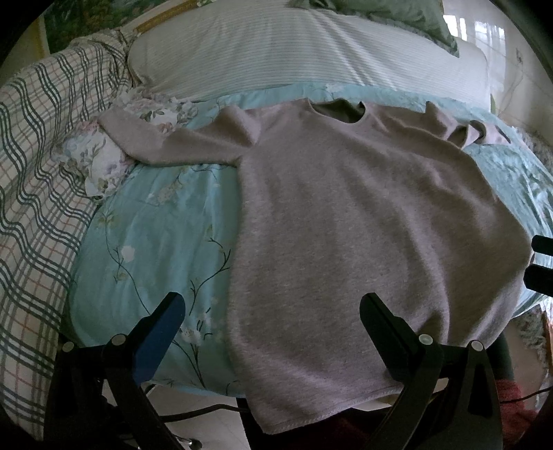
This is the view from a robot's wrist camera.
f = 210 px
I'm trying to figure out if point (244,257) or point (191,203) is closer to the camera. Which?
A: point (244,257)
B: point (191,203)
A

Along the viewing direction, how far away is point (107,246)?
A: 39 inches
B: 17 inches
C: 12 inches
D: 26 inches
C

Guess how far point (367,151) is from the lens.
A: 7 inches
B: 13 inches
B

Am I right that point (96,154) is closer to the camera than point (361,378), or not?
A: Yes
B: No
B

Please report the distance between the lens and point (111,309).
A: 9 inches
B: 37 inches
C: 18 inches
A

How long would a straight line from point (244,257) to point (107,246) be?
A: 10 inches
B: 5 inches
C: 22 inches
A

I'd like to know the distance between point (191,203) and point (361,378).
A: 13 inches
B: 21 inches
A

